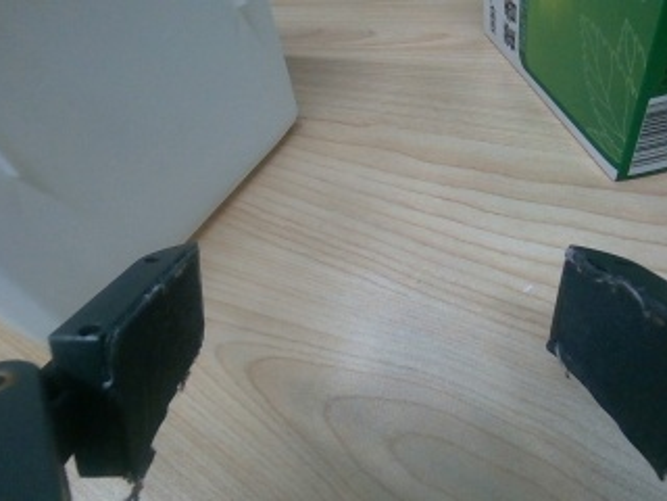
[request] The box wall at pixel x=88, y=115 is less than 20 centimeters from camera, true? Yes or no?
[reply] yes
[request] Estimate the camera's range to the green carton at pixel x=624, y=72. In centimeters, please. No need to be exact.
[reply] From the viewpoint of this photo, the green carton at pixel x=624, y=72 is 14 centimeters away.
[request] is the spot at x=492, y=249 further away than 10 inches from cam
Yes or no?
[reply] no
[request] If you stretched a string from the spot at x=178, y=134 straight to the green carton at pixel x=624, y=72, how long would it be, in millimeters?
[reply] The distance of the spot at x=178, y=134 from the green carton at pixel x=624, y=72 is about 153 millimeters.
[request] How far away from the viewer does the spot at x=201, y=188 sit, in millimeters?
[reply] The spot at x=201, y=188 is at a depth of 185 millimeters.
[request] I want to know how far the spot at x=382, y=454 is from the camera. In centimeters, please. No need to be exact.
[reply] Relative to the camera, the spot at x=382, y=454 sits at a depth of 12 centimeters.
